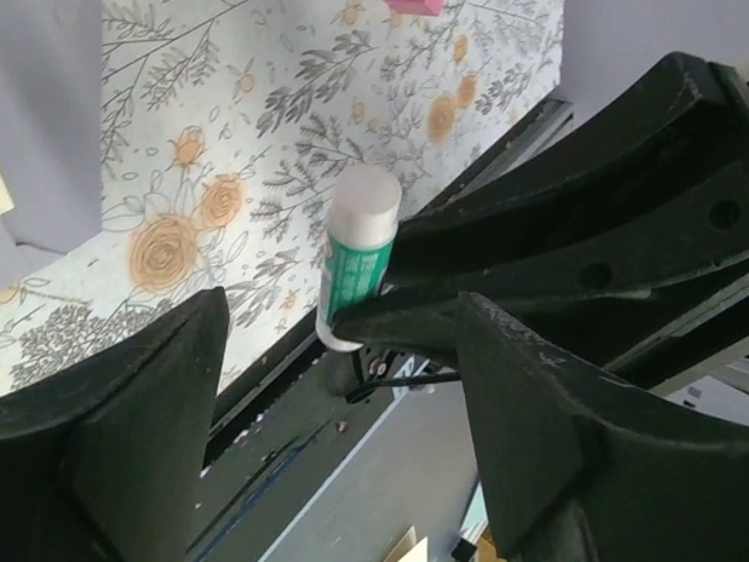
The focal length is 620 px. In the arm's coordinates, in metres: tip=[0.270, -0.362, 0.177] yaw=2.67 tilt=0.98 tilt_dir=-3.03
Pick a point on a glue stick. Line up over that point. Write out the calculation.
Glue stick: pixel (363, 216)
Going straight down, the gripper lands at: (26, 176)
Error right in the image ≈ 0.015 m
Error up in the image ≈ 0.017 m, after correcting for the viewing angle (in raw pixels, the point is below the landing spot)
Image right, in the arm's axes = (cos(yaw), sin(yaw)) = (cos(2.67), sin(2.67)) = (-0.891, 0.454)
Image up, in the arm's axes = (-sin(yaw), cos(yaw)) = (-0.454, -0.891)
Move = error right × image right + error up × image up = 0.015 × (-0.891, 0.454) + 0.017 × (-0.454, -0.891) = (-0.021, -0.008) m
Target = tip + move = (0.270, -0.362) + (-0.021, -0.008) = (0.249, -0.370) m
Distance to move = √((-0.021)² + (-0.008)²) = 0.022 m
Lined up already (within 0.02 m)? 0.022 ≥ 0.02, so no
